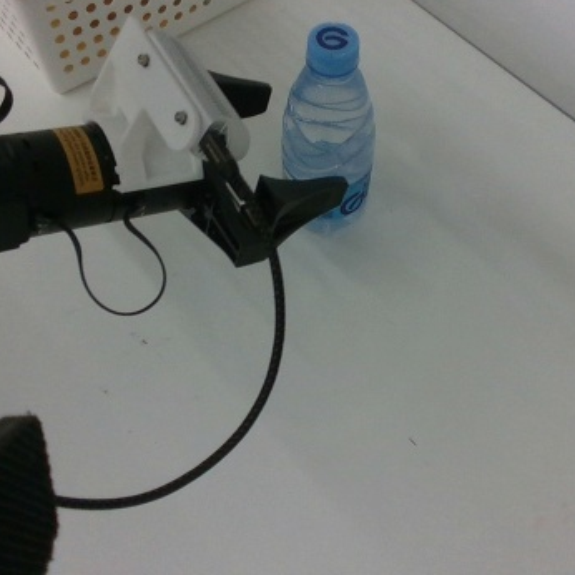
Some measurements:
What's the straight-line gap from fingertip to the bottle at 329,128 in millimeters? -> The bottle at 329,128 is 390 millimeters away.
